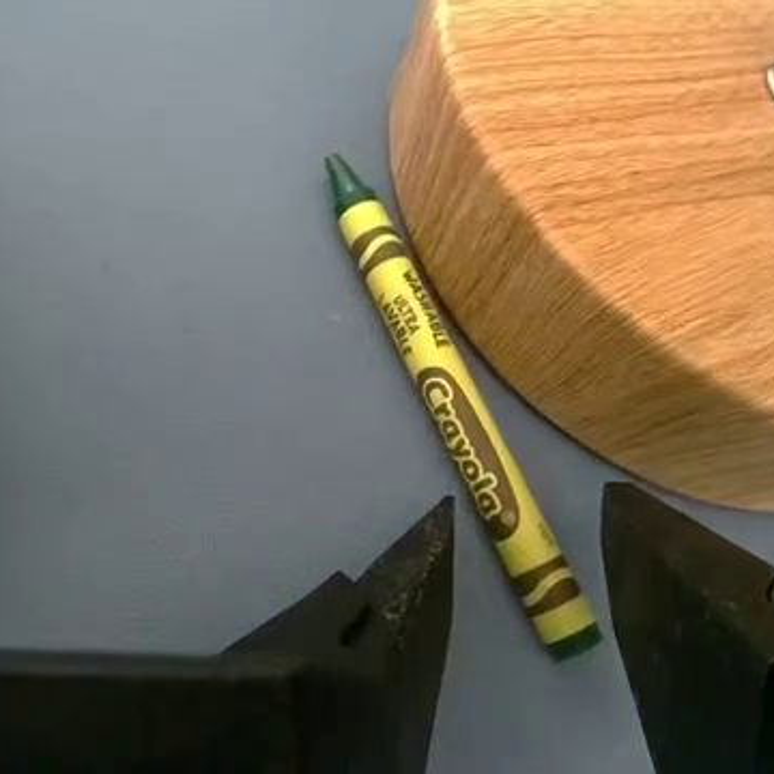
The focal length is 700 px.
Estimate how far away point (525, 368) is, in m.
0.112
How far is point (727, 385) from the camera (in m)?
0.095
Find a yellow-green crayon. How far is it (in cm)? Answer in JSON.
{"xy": [452, 420], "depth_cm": 10.9}
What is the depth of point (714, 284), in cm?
10.1
